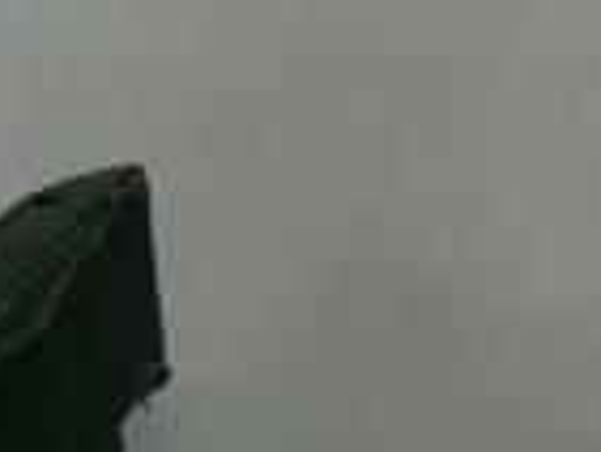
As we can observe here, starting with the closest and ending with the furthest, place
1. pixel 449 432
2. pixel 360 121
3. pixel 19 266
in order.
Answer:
pixel 19 266
pixel 449 432
pixel 360 121

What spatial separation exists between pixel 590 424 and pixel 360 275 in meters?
0.037

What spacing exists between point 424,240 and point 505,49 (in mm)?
37

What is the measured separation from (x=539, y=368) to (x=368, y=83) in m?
0.052

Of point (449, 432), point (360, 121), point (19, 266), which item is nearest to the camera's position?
point (19, 266)

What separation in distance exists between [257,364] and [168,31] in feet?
0.188

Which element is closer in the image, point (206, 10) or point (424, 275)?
point (424, 275)

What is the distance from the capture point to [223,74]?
14.7cm

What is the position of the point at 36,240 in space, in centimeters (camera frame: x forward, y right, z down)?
(8.2, -2.1, 0.1)

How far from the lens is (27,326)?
7.6cm

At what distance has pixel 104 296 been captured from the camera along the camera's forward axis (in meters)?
0.086

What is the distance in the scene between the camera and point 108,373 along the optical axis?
0.087 meters

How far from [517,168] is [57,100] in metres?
0.070

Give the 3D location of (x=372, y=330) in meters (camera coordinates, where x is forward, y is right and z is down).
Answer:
(0.127, 0.010, 0.014)

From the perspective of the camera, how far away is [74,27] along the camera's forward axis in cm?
15.3

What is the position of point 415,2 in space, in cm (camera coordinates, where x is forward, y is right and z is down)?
(15.1, 1.9, -3.7)

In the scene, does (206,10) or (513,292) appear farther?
(206,10)

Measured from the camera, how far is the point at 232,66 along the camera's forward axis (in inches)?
5.81

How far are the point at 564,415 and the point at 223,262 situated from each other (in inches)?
2.00

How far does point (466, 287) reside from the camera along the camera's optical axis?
0.129m

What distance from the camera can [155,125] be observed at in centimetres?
14.4

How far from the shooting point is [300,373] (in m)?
0.125
